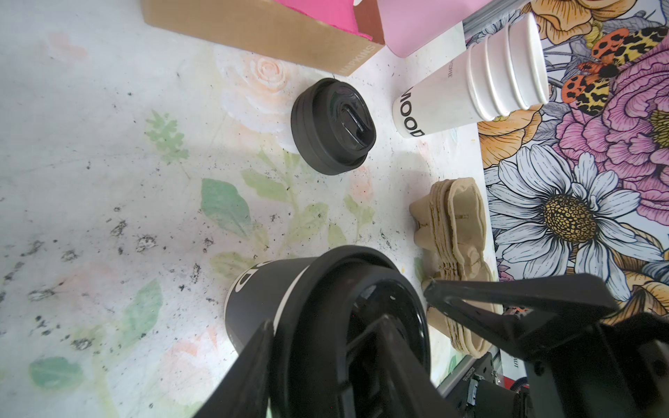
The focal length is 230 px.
the white paper cup at (x=528, y=61) offset from gripper (L/R) ... Right: 19.4 centimeters
remaining stroke from fingertips to the white paper cup at (x=528, y=61) ... 19.5 centimeters
